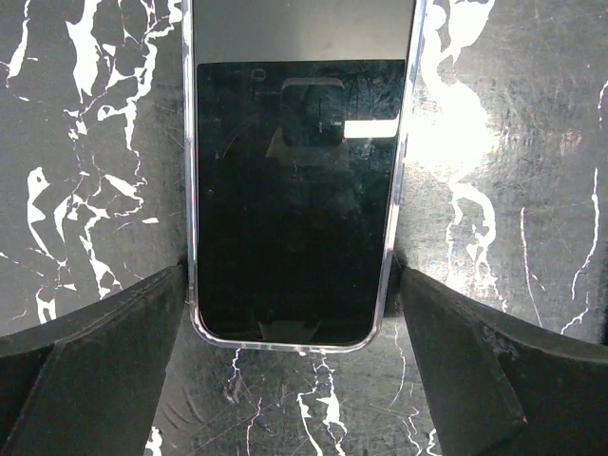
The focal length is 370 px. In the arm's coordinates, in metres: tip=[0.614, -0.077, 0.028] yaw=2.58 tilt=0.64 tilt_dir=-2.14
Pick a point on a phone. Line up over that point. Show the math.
Phone: at (298, 87)
Going straight down, the gripper lands at: (292, 276)
Error right in the picture ≈ 0.001 m
Error up in the picture ≈ 0.069 m
Picture right, in the arm's axes = (cos(yaw), sin(yaw)) = (cos(2.58), sin(2.58)) = (-0.846, 0.533)
Picture up, in the arm's axes = (-sin(yaw), cos(yaw)) = (-0.533, -0.846)
Move = error right * picture right + error up * picture up = 0.001 * (-0.846, 0.533) + 0.069 * (-0.533, -0.846) = (-0.038, -0.058) m
Goal = tip + move = (0.614, -0.077) + (-0.038, -0.058) = (0.576, -0.135) m
Distance to move = sqrt((-0.038)^2 + (-0.058)^2) = 0.069 m
Lined up before moving (within 0.02 m)? 0.069 >= 0.02, so no
